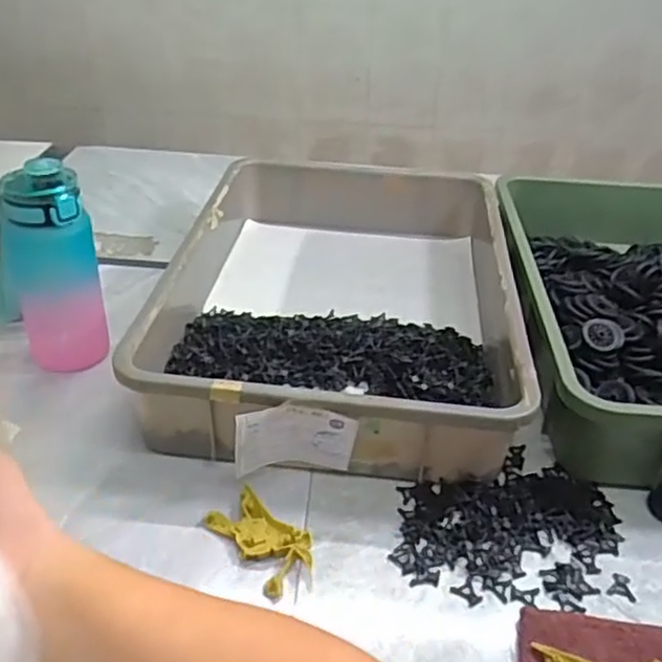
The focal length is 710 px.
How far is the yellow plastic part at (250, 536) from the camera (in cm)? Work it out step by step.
Edge pixels: (207, 512), (281, 597)
True span ≈ 8.9 cm
Span in the image = √((281 − 207)² + (597 − 512)²) = 113 px
Distance = focal length × true span / span in the image = 710 × 8.9 / 113 = 55.9 cm
